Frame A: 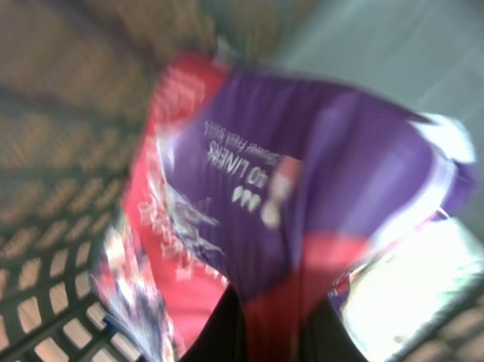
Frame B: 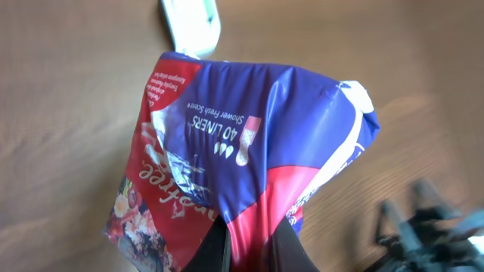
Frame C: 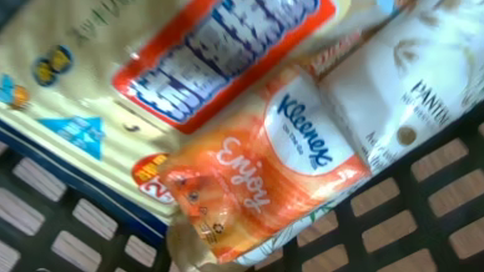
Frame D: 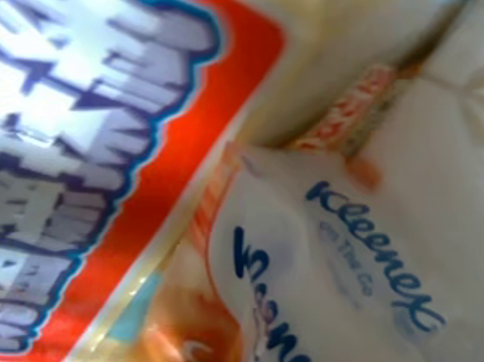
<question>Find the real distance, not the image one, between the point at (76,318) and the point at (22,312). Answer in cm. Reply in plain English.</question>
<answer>The actual distance between the point at (76,318) and the point at (22,312) is close to 0.9 centimeters.</answer>
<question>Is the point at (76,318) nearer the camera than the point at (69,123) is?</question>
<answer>no</answer>
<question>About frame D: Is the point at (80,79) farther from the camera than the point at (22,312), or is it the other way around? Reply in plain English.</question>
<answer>From the camera's viewpoint, the farther of the point at (80,79) and the point at (22,312) is the point at (22,312).</answer>
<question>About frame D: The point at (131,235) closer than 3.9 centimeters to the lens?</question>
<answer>no</answer>
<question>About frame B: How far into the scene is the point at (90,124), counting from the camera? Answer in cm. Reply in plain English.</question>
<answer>The estimated depth of the point at (90,124) from the camera is 41.2 centimeters.</answer>
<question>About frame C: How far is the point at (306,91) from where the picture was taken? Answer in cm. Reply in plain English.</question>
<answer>The distance from the camera to the point at (306,91) is 15.4 centimeters.</answer>
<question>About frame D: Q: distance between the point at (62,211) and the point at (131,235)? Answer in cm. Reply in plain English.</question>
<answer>The vector from the point at (62,211) to the point at (131,235) has a length of 1.1 centimeters.</answer>
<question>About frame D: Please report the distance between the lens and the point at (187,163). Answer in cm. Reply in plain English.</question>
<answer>From where the picture was taken, the point at (187,163) is about 8.0 centimeters away.</answer>
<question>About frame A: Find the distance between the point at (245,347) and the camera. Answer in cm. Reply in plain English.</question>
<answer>From the lens, the point at (245,347) is about 6.7 centimeters away.</answer>
